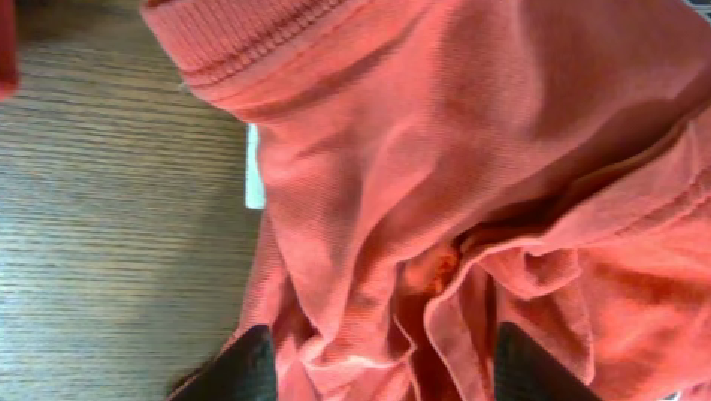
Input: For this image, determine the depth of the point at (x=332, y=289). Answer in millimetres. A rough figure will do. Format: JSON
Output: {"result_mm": 124}
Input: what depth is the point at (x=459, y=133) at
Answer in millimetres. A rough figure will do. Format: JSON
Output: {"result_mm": 115}
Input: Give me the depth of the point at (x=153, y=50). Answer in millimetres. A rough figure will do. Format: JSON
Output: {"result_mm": 123}
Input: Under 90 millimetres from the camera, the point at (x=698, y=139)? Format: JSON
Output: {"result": false}
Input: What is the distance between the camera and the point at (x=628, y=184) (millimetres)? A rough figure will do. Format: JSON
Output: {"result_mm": 122}
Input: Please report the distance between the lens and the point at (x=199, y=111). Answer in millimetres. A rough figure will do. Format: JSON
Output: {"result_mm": 130}
